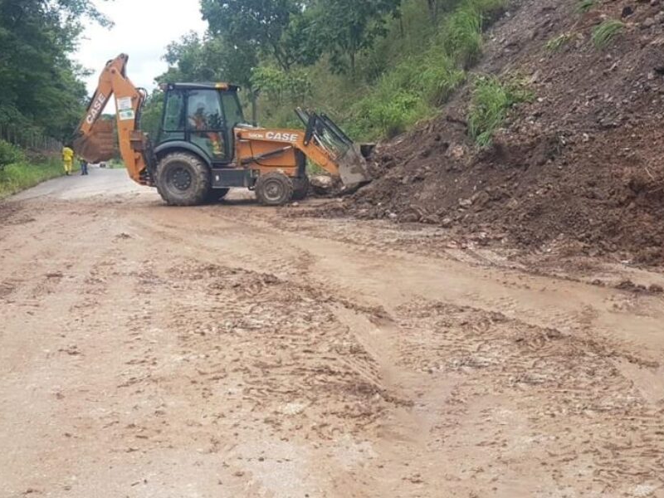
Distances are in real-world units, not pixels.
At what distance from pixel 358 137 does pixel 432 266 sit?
37.7ft

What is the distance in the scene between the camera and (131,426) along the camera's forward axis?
14.9 feet

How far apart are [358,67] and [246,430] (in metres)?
22.1

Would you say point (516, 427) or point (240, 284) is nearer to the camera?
point (516, 427)

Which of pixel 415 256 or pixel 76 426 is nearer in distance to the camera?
pixel 76 426

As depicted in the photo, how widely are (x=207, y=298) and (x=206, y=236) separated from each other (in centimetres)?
383

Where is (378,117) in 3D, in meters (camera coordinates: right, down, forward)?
(1.09, -3.06, 18.71)

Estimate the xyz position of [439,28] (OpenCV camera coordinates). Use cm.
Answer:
(287, -590, 2154)

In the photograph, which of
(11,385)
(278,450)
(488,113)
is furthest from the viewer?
(488,113)

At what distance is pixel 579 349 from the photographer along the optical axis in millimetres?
5865

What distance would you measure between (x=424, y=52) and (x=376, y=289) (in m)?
14.4

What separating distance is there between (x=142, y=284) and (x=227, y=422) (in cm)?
381

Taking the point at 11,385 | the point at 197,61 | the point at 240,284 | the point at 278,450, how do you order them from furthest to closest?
the point at 197,61
the point at 240,284
the point at 11,385
the point at 278,450

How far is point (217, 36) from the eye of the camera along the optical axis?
3269 cm

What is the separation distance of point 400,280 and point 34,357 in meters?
3.76

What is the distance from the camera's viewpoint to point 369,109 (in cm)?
2018

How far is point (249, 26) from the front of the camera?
29613 millimetres

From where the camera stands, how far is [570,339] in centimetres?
610

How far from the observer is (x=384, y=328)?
21.5 feet

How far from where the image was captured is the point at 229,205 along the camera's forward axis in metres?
15.5

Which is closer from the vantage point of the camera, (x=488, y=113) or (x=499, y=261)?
(x=499, y=261)

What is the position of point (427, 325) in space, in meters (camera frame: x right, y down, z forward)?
(0.79, 0.63, 6.60)

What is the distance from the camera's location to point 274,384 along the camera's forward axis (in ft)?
17.0
